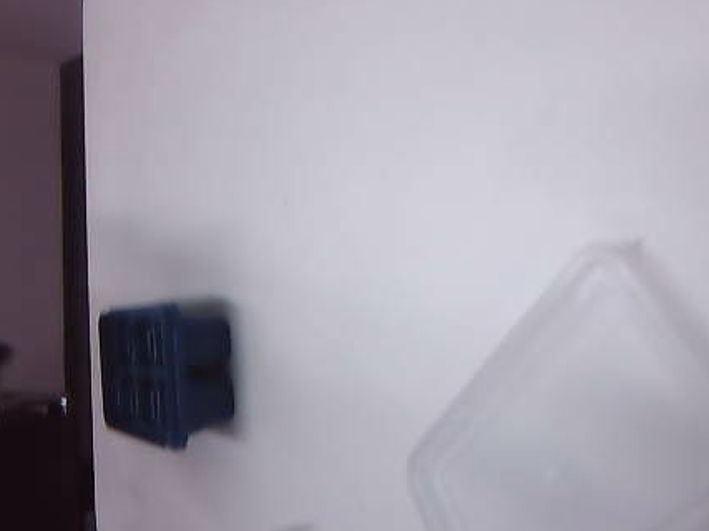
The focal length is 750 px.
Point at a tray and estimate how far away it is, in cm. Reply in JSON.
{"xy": [165, 374], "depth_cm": 34.9}
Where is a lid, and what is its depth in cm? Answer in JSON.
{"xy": [613, 455], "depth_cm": 18.9}
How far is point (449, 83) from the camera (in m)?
0.238
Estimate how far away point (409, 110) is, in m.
0.256
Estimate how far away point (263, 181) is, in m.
0.348
